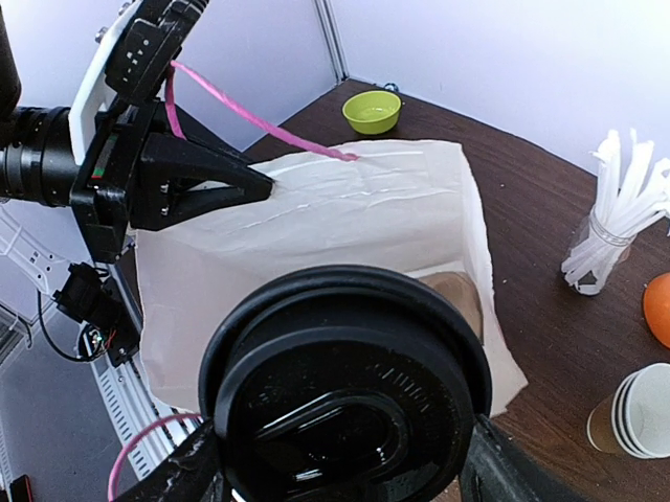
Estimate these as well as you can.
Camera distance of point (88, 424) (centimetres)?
43 centimetres

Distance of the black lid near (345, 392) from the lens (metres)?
0.08 metres

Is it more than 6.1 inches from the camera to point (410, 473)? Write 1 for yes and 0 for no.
0

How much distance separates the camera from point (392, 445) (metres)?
0.09 metres

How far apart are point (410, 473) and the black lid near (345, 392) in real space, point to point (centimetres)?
4 centimetres

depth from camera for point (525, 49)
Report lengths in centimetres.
47 centimetres

